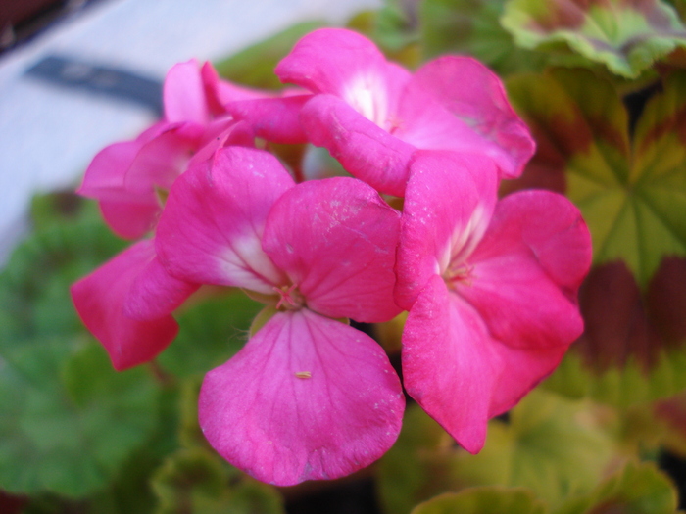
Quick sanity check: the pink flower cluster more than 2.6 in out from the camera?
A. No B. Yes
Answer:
B.
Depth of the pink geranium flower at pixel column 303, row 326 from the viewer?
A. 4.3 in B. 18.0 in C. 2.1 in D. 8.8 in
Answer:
A.
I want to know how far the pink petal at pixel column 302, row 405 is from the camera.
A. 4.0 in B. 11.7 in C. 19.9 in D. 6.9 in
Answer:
A.
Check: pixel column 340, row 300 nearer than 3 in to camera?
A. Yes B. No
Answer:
B.
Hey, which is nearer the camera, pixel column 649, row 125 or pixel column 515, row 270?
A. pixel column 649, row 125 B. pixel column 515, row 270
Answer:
B.
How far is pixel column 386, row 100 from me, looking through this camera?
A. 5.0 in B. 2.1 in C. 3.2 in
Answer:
A.
